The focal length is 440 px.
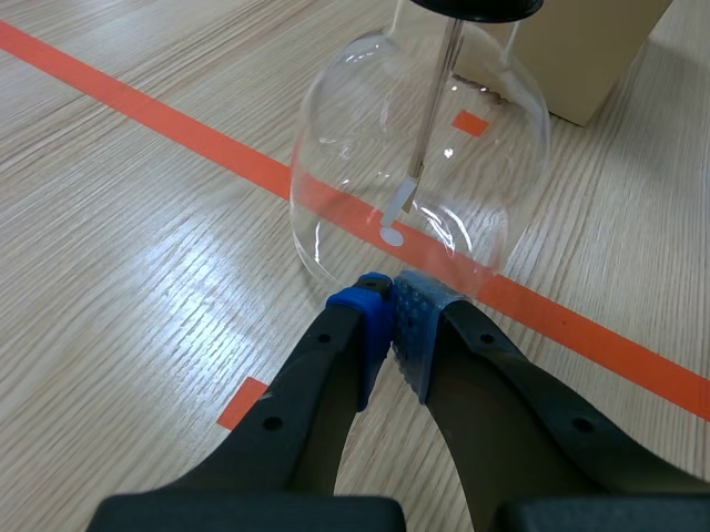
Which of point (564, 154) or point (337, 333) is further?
point (564, 154)

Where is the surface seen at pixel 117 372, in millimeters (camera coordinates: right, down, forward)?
(-90, 36, 160)

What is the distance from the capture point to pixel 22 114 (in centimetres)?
22.8

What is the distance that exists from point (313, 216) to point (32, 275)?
121 millimetres

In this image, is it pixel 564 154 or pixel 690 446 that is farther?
pixel 564 154

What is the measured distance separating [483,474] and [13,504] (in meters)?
0.144

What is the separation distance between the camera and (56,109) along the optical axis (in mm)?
233

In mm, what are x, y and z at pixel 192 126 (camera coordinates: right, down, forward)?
(-91, -82, 238)

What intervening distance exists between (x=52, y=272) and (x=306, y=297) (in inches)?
4.19

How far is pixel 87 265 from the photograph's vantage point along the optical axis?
0.183m

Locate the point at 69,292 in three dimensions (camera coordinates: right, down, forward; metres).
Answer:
(-0.118, 0.007, 0.176)

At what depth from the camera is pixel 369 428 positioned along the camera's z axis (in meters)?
0.160

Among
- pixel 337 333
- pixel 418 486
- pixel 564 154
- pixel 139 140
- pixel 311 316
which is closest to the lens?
pixel 337 333

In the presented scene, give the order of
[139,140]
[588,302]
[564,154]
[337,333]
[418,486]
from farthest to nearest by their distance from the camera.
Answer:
[564,154] > [139,140] > [588,302] > [418,486] > [337,333]

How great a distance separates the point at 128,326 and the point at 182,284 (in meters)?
0.027

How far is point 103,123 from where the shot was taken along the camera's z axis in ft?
0.758

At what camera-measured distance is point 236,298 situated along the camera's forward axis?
7.20 inches

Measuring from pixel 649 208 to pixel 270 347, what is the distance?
0.225 meters

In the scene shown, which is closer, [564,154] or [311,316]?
[311,316]

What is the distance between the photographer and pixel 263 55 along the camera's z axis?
284mm

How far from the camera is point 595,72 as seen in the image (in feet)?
0.844

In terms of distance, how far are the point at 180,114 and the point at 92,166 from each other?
0.056m

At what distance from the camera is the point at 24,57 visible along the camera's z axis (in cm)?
25.5
